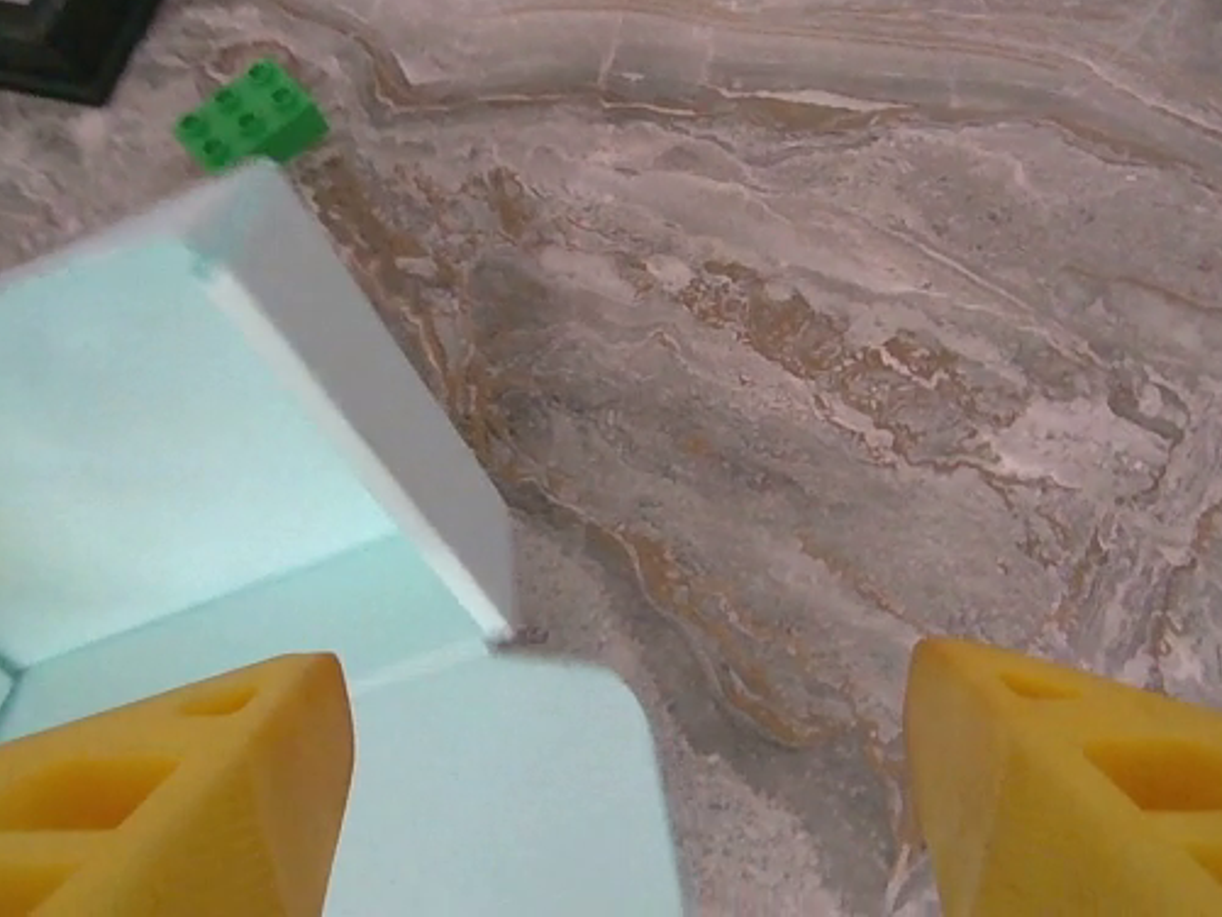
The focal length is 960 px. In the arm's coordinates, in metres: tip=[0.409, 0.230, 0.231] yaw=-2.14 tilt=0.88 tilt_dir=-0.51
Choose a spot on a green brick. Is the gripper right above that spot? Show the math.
Green brick: pixel (250, 110)
Spot straight below the gripper: (682, 751)
Gap right in the picture ≈ -0.153 m
Gap up in the picture ≈ 0.226 m
Picture right, in the arm's axes = (cos(yaw), sin(yaw)) = (cos(-2.14), sin(-2.14)) = (-0.539, -0.842)
Picture up, in the arm's axes = (-sin(yaw), cos(yaw)) = (0.842, -0.539)
Move = gap right × picture right + gap up × picture up = -0.153 × (-0.539, -0.842) + 0.226 × (0.842, -0.539) = (0.273, 0.007) m
New position = tip + move = (0.409, 0.230) + (0.273, 0.007) = (0.682, 0.237) m
Distance to move = √(0.273² + 0.007²) = 0.273 m
Lined up (within 0.02 m)? 0.273 ≥ 0.02, so no
